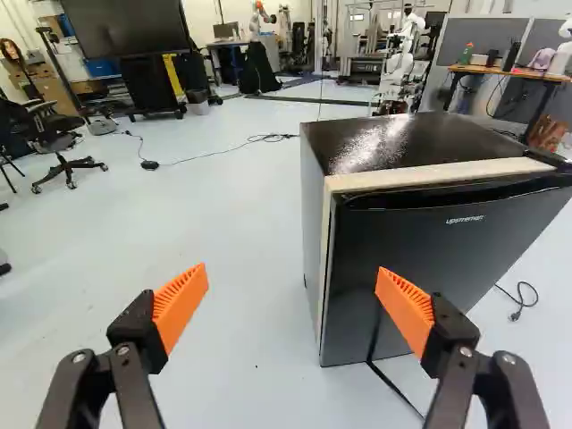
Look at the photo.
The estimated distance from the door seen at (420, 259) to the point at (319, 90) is 5.4 m.
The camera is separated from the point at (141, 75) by 3.1 m.
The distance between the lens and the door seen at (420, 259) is 0.4 m.
